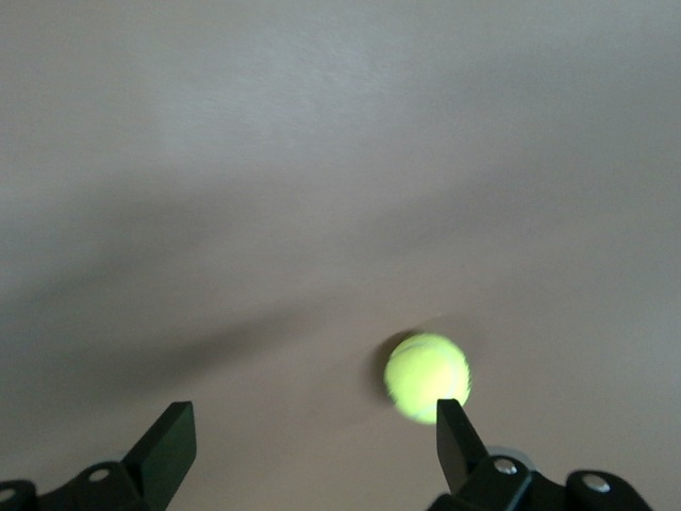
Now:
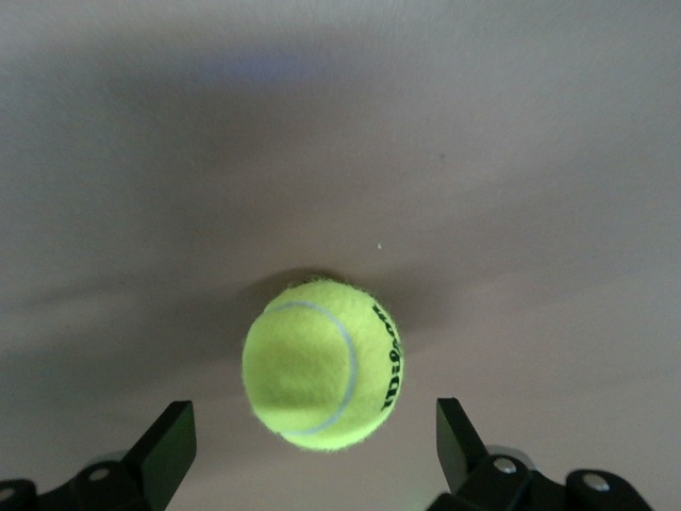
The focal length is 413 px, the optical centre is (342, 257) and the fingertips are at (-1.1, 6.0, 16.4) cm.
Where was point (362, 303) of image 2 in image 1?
[449, 342]
